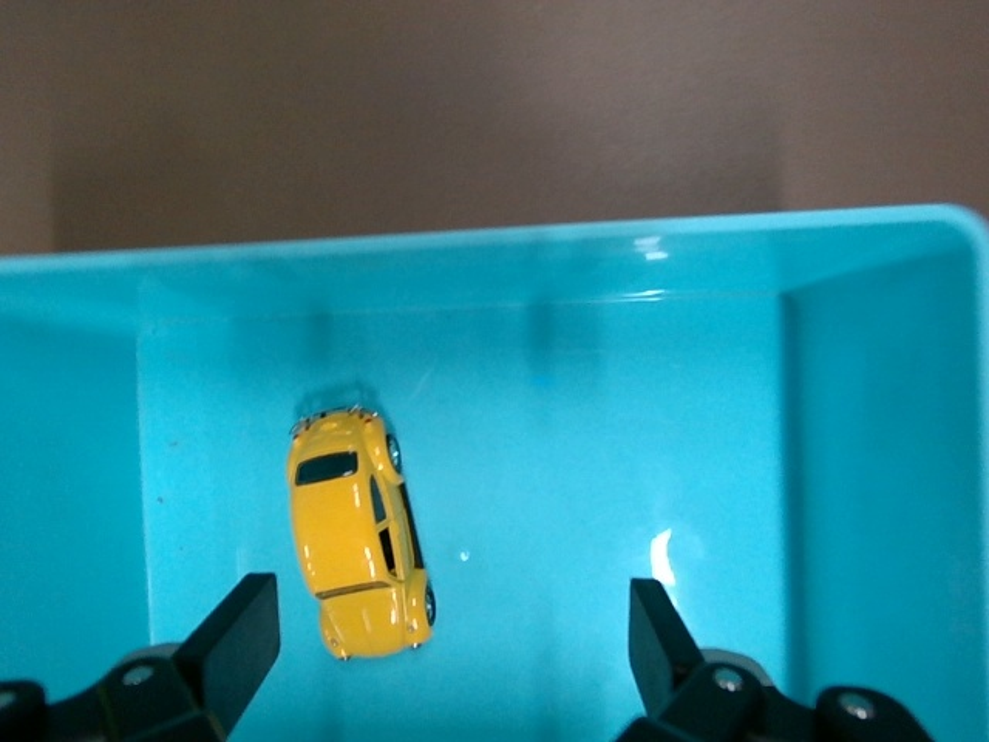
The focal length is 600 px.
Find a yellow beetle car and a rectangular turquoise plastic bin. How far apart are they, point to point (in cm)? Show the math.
Yellow beetle car: pixel (359, 552), depth ≈ 22.8 cm
Rectangular turquoise plastic bin: pixel (730, 408), depth ≈ 25.7 cm
Offset across the image ≈ 16.2 cm
Depth offset = 25.7 − 22.8 = 2.9 cm
Total distance = √(offset across the image² + depth offset²) = √(16.2² + 2.9²) = 16.5 cm
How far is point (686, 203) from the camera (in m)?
0.26
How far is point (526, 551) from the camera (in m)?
0.26
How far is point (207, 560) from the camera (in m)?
0.27
